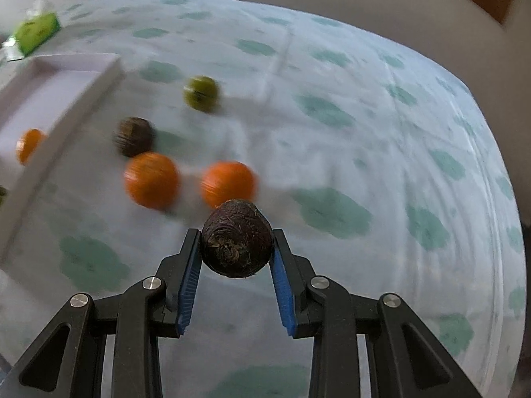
What's the grasp width for the green tomato? 37 mm
Estimate depth: the green tomato. 228 mm
Distance, the green tomato located at (x=201, y=93) to the dark brown fruit located at (x=134, y=136)? 76 mm
